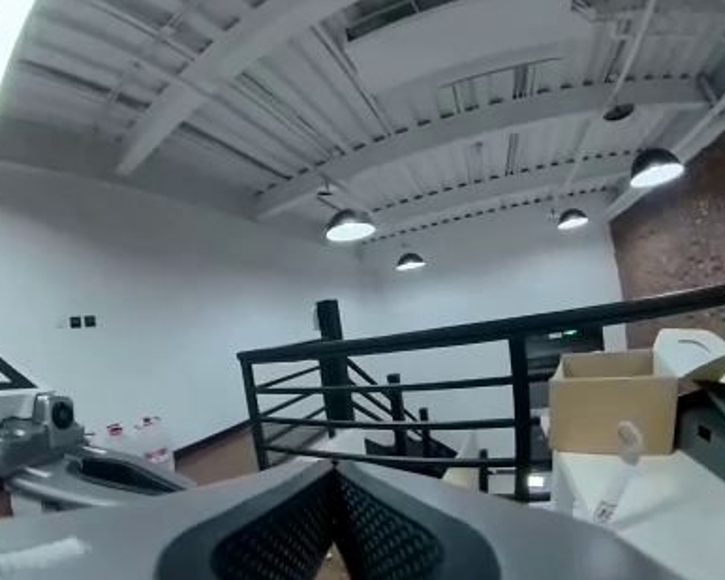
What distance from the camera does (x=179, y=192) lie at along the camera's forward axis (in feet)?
8.88

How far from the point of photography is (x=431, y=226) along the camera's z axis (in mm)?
6688

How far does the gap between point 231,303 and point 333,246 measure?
10.112 feet

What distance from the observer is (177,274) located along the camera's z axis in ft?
8.48

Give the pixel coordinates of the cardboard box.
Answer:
(617, 398)

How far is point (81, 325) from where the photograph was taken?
1646 millimetres

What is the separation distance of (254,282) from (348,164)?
1915 millimetres

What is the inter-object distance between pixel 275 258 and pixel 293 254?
0.50 meters

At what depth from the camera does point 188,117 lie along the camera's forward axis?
2092 mm

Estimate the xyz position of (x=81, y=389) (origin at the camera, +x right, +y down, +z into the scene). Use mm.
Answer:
(-2180, 727, 1530)

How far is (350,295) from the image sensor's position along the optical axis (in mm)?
6356

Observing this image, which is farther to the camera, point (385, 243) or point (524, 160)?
point (385, 243)

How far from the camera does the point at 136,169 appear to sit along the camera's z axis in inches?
87.99

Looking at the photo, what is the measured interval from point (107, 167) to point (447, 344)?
3.08 metres

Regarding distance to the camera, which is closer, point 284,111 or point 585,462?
point 585,462

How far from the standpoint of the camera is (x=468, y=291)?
6.28 m

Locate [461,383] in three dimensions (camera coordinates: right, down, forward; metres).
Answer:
(0.418, 0.387, 1.126)
